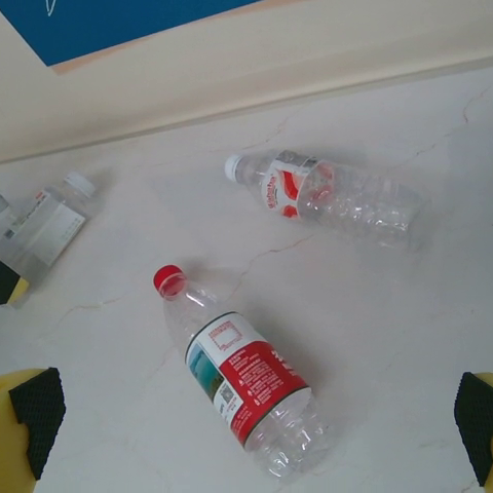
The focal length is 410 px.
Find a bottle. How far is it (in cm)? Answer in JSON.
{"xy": [266, 403], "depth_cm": 29.1}
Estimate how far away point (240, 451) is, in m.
0.34
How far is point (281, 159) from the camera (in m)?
0.41
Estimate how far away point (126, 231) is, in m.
0.53
